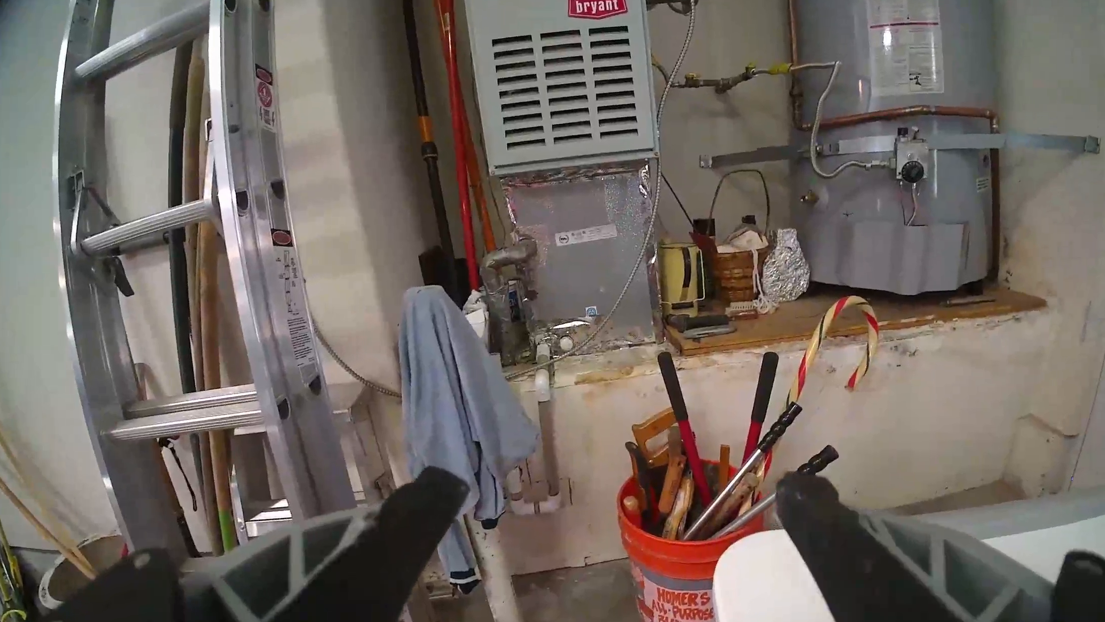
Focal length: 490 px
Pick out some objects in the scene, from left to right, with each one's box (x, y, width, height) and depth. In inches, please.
1. blue cloth: [399, 286, 139, 305]; 31.9 in
2. wooden stick: [658, 452, 28, 64]; 42.0 in
3. wicker basket: [713, 246, 60, 57]; 55.5 in
4. crumpled aluminum foil: [761, 228, 49, 76]; 57.8 in

